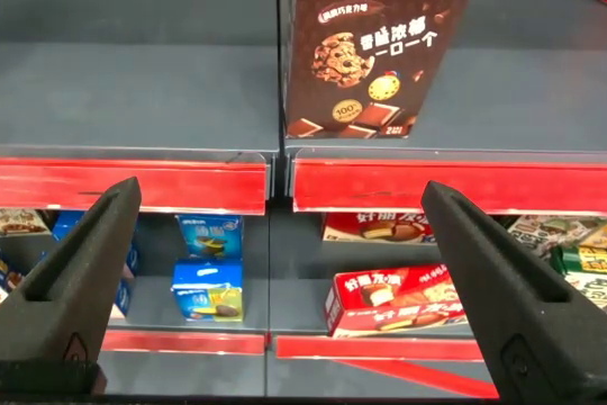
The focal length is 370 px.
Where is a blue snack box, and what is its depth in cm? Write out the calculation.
Pixel: (208, 279)
Endpoints: (172, 290), (241, 290)
Size in the image = 241 - 172 = 69 px
Real size ≈ 9.3 cm
Distance = focal length * real size / size in the image = 370 * 9.3 / 69 = 49.9 cm
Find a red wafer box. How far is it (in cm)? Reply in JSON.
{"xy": [390, 299], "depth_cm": 49.3}
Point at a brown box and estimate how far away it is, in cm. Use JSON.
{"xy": [363, 54], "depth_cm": 20.6}
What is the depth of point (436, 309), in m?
0.506
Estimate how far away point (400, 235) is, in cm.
63.3
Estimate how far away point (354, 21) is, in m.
0.192
